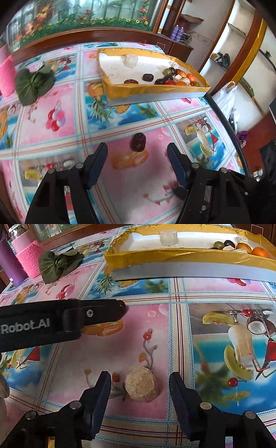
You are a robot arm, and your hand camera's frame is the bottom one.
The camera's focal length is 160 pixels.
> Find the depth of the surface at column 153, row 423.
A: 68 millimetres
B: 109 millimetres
B: 109 millimetres
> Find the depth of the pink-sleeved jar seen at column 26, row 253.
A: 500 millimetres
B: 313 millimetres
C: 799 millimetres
B: 313 millimetres
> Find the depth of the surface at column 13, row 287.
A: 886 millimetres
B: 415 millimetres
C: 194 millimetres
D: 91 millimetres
B: 415 millimetres
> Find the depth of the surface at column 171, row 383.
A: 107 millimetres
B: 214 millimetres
A: 107 millimetres
